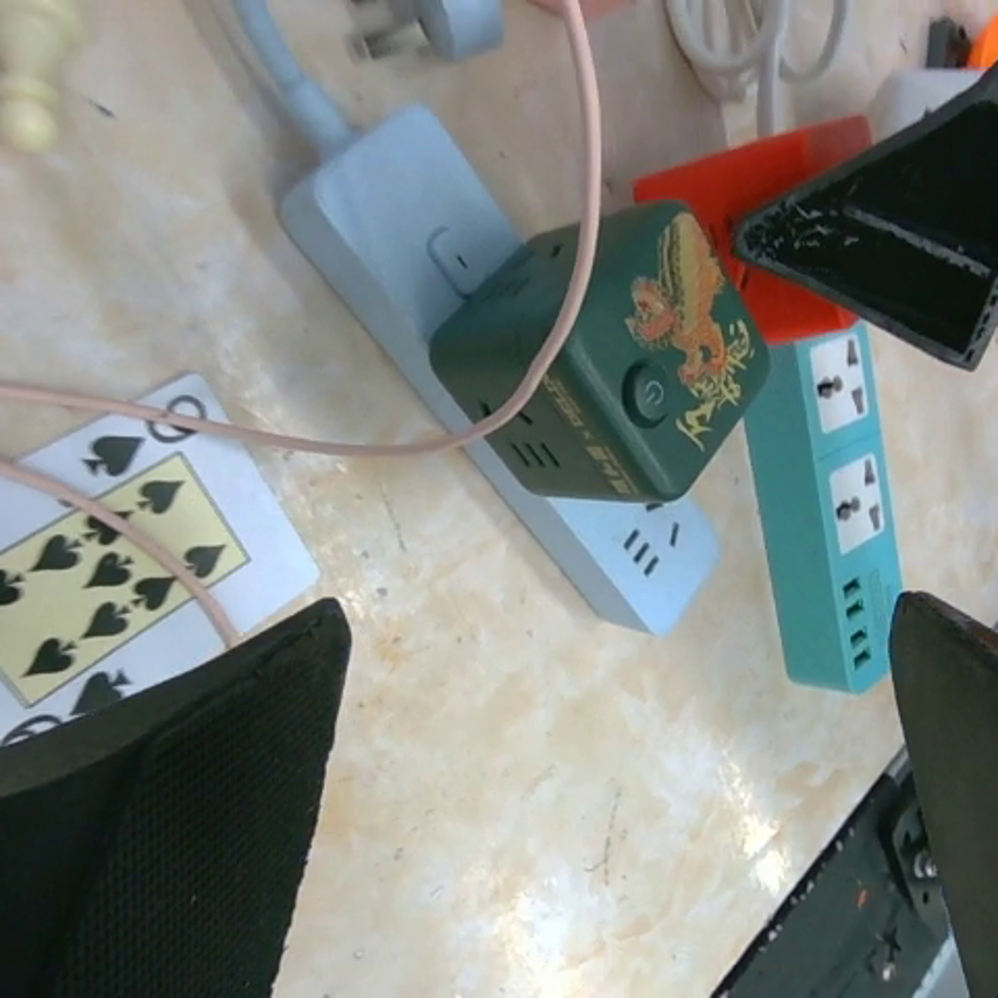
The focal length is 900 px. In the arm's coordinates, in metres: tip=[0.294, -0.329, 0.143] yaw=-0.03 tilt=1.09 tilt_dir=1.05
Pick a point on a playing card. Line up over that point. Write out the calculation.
Playing card: at (61, 572)
Spot straight below the gripper: (314, 580)
Gap right in the image ≈ -0.060 m
Gap up in the image ≈ 0.003 m
Image right, in the arm's axes = (cos(yaw), sin(yaw)) = (cos(-0.03), sin(-0.03)) = (1.000, -0.030)
Image up, in the arm's axes = (-sin(yaw), cos(yaw)) = (0.030, 1.000)
Move = gap right · image right + gap up · image up = -0.060 · (1.000, -0.030) + 0.003 · (0.030, 1.000) = (-0.060, 0.005) m
Target = tip + move = (0.294, -0.329) + (-0.060, 0.005) = (0.234, -0.324) m
Length of the move = √((-0.060)² + 0.005²) = 0.060 m
Already lined up (within 0.02 m)? 0.060 ≥ 0.02, so no
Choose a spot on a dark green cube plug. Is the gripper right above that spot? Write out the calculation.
Dark green cube plug: at (612, 354)
Spot straight below the gripper: (314, 580)
Gap right in the image ≈ 0.030 m
Gap up in the image ≈ 0.052 m
Image right, in the arm's axes = (cos(yaw), sin(yaw)) = (cos(-0.03), sin(-0.03)) = (1.000, -0.030)
Image up, in the arm's axes = (-sin(yaw), cos(yaw)) = (0.030, 1.000)
Move = gap right · image right + gap up · image up = 0.030 · (1.000, -0.030) + 0.052 · (0.030, 1.000) = (0.032, 0.051) m
Target = tip + move = (0.294, -0.329) + (0.032, 0.051) = (0.326, -0.278) m
Length of the move = √(0.032² + 0.051²) = 0.060 m
Lined up (within 0.02 m)? 0.060 ≥ 0.02, so no
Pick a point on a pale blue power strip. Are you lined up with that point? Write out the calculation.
Pale blue power strip: at (394, 208)
Spot straight below the gripper: (314, 580)
Gap right in the image ≈ 0.006 m
Gap up in the image ≈ 0.094 m
Image right, in the arm's axes = (cos(yaw), sin(yaw)) = (cos(-0.03), sin(-0.03)) = (1.000, -0.030)
Image up, in the arm's axes = (-sin(yaw), cos(yaw)) = (0.030, 1.000)
Move = gap right · image right + gap up · image up = 0.006 · (1.000, -0.030) + 0.094 · (0.030, 1.000) = (0.009, 0.094) m
Target = tip + move = (0.294, -0.329) + (0.009, 0.094) = (0.303, -0.235) m
Length of the move = √(0.009² + 0.094²) = 0.094 m
Lined up (within 0.02 m)? 0.094 ≥ 0.02, so no
